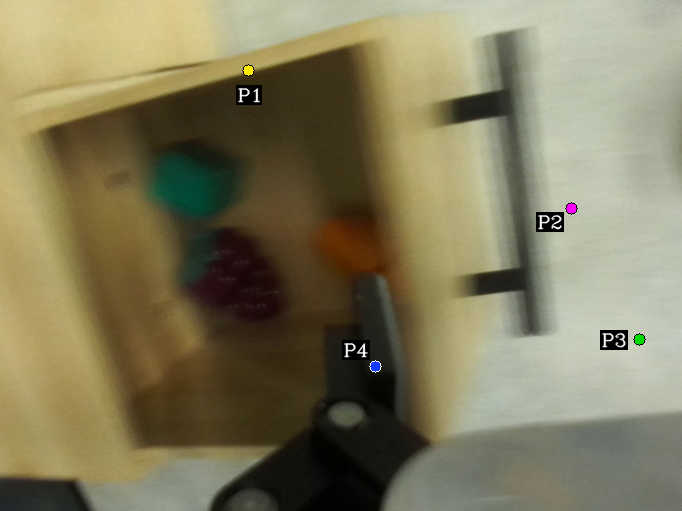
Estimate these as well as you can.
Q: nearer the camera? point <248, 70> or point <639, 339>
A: point <248, 70>
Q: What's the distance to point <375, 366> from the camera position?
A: Looks like 4.4 inches.
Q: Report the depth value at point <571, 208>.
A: Close to 13.2 inches.
